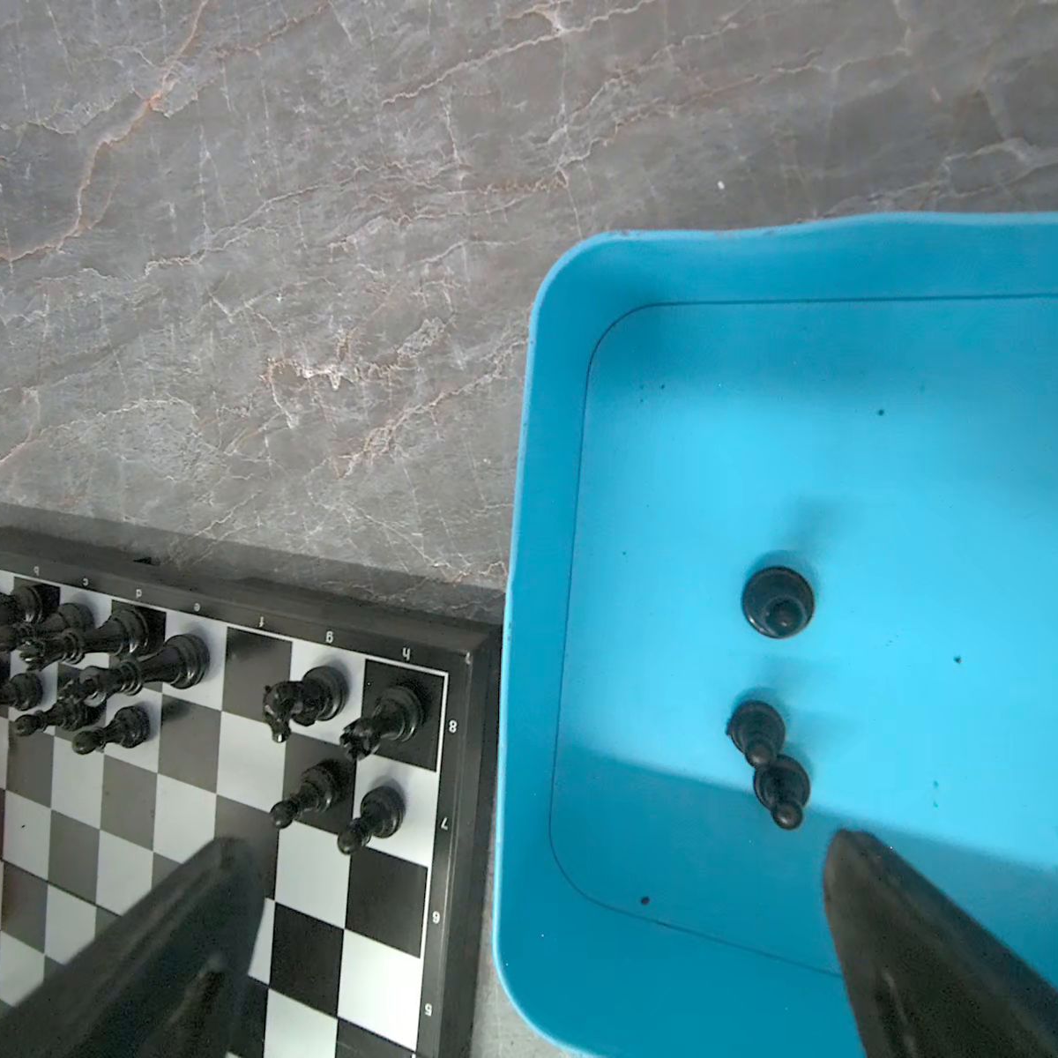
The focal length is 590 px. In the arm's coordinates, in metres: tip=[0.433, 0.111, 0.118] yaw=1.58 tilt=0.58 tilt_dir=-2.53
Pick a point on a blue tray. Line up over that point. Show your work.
Blue tray: pixel (995, 257)
Where the gripper would land: (643, 693)
Error right in the image ≈ 0.083 m
Error up in the image ≈ 0.105 m
Image right, in the arm's axes = (cos(yaw), sin(yaw)) = (cos(1.58), sin(1.58)) = (-0.009, 1.000)
Image up, in the arm's axes = (-sin(yaw), cos(yaw)) = (-1.000, -0.009)
Move = error right × image right + error up × image up = 0.083 × (-0.009, 1.000) + 0.105 × (-1.000, -0.009) = (-0.106, 0.082) m
Goal = tip + move = (0.433, 0.111) + (-0.106, 0.082) = (0.327, 0.193) m
Length of the move = √((-0.106)² + 0.082²) = 0.134 m
Lined up before the move (within 0.02 m)? 0.134 ≥ 0.02, so no
